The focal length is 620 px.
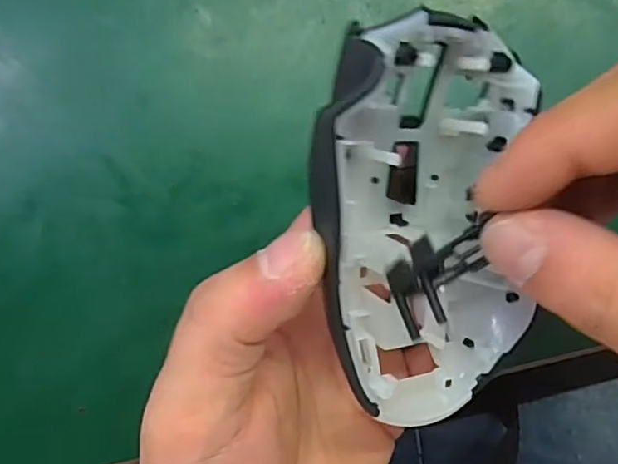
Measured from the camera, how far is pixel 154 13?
280 millimetres

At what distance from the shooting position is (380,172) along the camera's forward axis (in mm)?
192

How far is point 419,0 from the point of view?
27.6 centimetres

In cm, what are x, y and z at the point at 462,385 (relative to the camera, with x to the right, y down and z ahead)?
(5.0, 5.0, 19.4)

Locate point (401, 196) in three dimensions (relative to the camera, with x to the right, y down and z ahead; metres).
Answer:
(0.031, -0.011, 0.199)

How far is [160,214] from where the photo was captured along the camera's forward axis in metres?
0.282

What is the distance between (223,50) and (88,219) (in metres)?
0.092

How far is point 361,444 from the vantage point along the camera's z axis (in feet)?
0.748

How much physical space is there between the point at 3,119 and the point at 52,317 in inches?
3.31

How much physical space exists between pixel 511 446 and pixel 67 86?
0.312m

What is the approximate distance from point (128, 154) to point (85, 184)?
0.021 m

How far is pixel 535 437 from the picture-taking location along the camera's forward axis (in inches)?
15.33

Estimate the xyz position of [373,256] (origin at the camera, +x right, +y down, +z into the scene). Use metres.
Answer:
(0.021, 0.008, 0.194)

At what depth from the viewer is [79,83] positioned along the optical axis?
0.925 feet

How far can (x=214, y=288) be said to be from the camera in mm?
165

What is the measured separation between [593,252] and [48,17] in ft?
0.785

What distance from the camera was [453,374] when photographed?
196 mm

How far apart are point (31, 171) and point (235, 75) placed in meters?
0.093
